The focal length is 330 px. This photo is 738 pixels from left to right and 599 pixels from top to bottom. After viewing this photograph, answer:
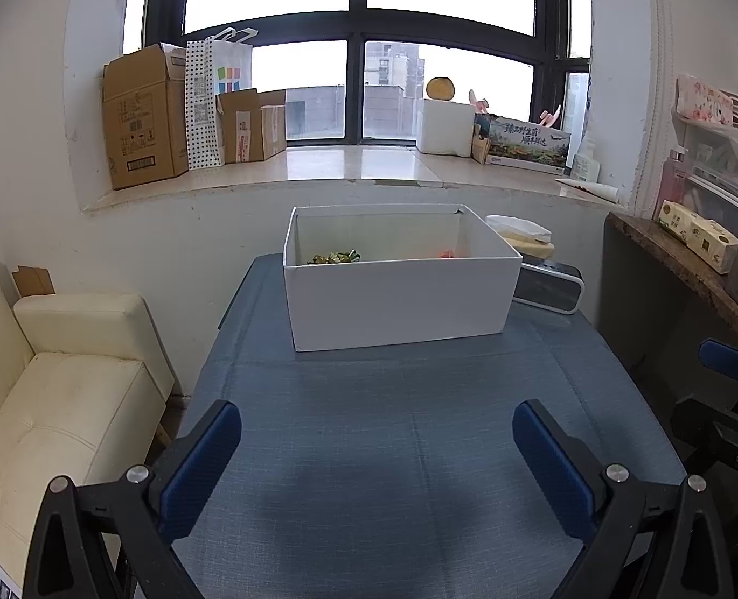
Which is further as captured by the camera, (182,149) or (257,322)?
(182,149)

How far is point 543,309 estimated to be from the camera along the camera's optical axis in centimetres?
48.9

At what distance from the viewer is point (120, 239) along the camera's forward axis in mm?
643

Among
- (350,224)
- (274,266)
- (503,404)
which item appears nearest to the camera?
(503,404)

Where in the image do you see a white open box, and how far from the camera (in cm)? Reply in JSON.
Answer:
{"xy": [396, 294], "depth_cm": 37.4}

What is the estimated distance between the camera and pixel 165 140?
675mm

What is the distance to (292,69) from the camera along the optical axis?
0.938 meters

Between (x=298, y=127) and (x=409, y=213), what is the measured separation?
0.788 metres

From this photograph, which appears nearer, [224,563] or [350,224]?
[224,563]

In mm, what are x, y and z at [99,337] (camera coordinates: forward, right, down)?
(679, -737, 99)

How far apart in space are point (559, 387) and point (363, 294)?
266 mm

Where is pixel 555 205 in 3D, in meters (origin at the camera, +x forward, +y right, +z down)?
(0.666, 0.434, -0.223)

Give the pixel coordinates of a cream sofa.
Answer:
[45, 392]

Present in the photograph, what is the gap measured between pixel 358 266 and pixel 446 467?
0.220 m

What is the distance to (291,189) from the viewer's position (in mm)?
628

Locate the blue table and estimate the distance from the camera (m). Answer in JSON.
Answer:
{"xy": [385, 450], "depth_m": 0.291}

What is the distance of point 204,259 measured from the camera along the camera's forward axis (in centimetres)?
69.5

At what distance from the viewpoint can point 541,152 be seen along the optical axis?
87.4 cm

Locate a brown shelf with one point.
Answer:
(693,268)

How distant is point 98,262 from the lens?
667 mm

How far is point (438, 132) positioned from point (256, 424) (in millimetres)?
936
